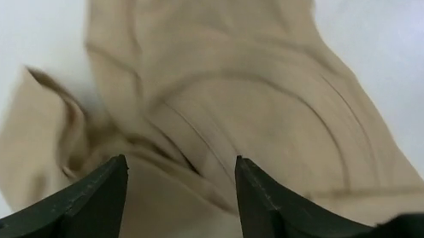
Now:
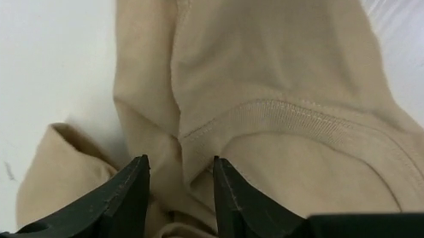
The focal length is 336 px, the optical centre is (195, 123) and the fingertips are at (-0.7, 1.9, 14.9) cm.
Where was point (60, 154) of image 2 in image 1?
[34, 104]
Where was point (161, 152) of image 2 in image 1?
[125, 89]
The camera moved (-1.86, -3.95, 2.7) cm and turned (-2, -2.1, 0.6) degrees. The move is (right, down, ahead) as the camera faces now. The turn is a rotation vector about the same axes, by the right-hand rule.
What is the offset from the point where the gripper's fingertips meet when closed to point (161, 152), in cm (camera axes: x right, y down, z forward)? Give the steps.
Match in image 1: (125, 89)
Lens distortion: small
With the camera's turn undone = (125, 89) rotated by (2, 2.1, -0.6) degrees = (137, 78)
Shift in y = 78 − 152 = -74 px
Pixels from centre = 78 − 123 = -45 px
Depth = (focal length × move down − pixels from centre × move ahead) ÷ shift = (336 × (-3.95) − (-45) × 2.7) ÷ (-74) = (-1327.2 − (-121.5)) ÷ (-74) = -1205.7 ÷ (-74) = 16.3 cm
Right of the camera = (x − centre x) × depth ÷ focal length = (161 − 195) × 16.3 ÷ 336 = -1.6 cm
Down from the camera = (y − centre y) × depth ÷ focal length = (152 − 123) × 16.3 ÷ 336 = 1.4 cm
Offset = (right, down, depth) − fingertips = (-1.6, 1.4, 16.3) − (-0.7, 1.9, 14.9) = (-0.9, -0.5, 1.4) cm
Between the fingers? maybe
